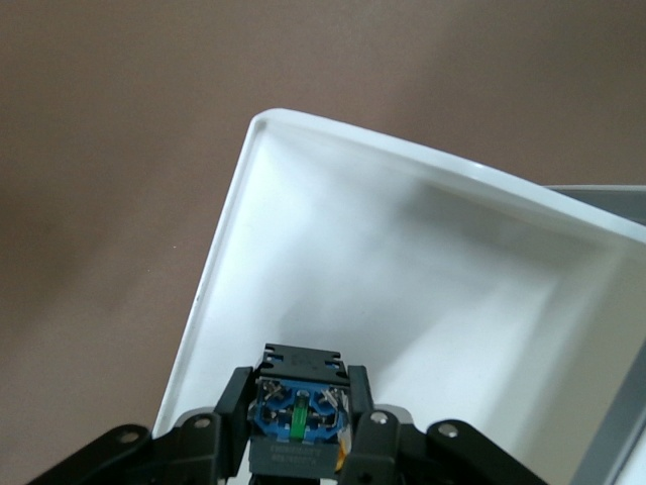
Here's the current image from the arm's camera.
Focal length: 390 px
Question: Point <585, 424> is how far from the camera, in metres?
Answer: It's roughly 0.153 metres from the lens.

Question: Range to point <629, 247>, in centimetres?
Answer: Its depth is about 13.7 centimetres.

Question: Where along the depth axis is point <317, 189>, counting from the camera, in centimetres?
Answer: Maybe 17.6 centimetres.

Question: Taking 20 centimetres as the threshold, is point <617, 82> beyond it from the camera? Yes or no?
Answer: Yes

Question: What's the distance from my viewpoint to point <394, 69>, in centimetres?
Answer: 36.7 centimetres.

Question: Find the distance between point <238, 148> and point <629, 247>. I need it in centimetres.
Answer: It's about 31.8 centimetres.

